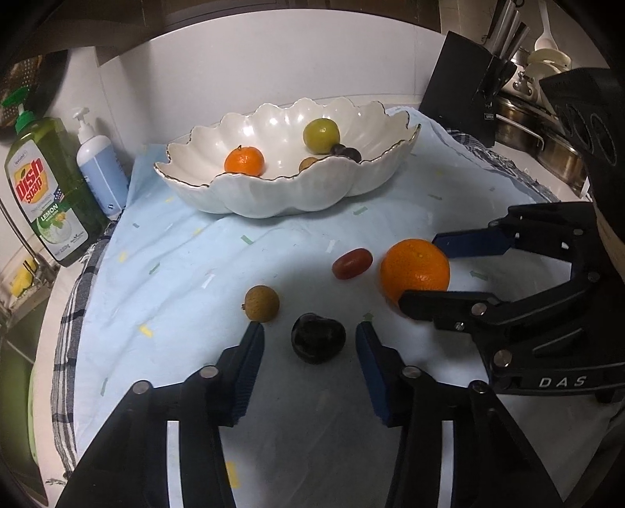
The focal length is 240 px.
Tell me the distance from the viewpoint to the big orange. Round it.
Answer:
about 12 centimeters
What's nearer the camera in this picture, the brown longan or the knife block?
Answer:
the brown longan
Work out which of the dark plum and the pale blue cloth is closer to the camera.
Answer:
the dark plum
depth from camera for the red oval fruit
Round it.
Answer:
about 16 centimeters
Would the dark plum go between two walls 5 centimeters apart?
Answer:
yep
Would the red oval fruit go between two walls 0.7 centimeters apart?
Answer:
nope
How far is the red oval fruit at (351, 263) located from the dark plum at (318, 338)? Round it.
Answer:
about 6 centimeters
